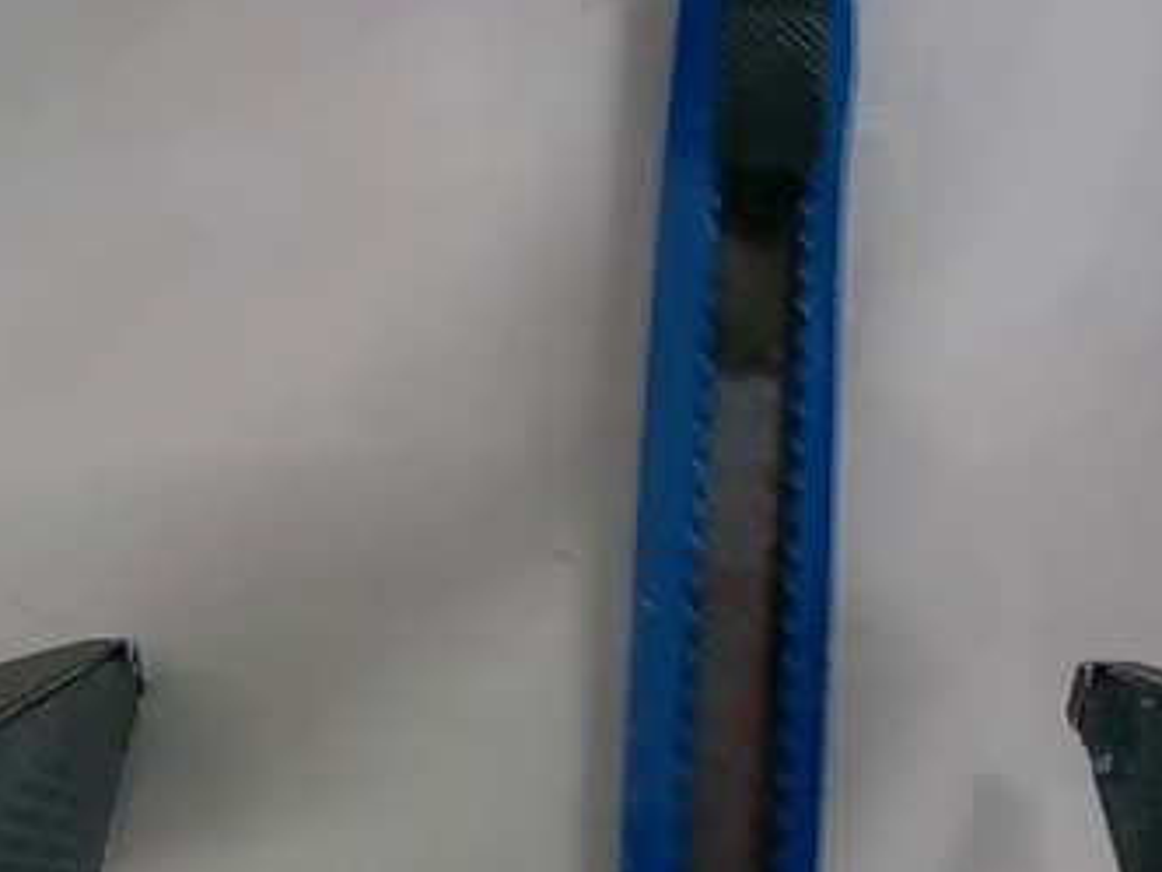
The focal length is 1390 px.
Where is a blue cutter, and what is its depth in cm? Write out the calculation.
Pixel: (740, 411)
Edges: (637, 510), (829, 519)
Apparent size = sqrt((829 - 637)**2 + (519 - 510)**2) = 192 px
True size ~ 1.4 cm
Distance = focal length * true size / apparent size = 1390 * 1.4 / 192 = 10.1 cm
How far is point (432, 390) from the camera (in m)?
0.105
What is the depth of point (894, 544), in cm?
10.7
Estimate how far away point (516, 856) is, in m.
0.101
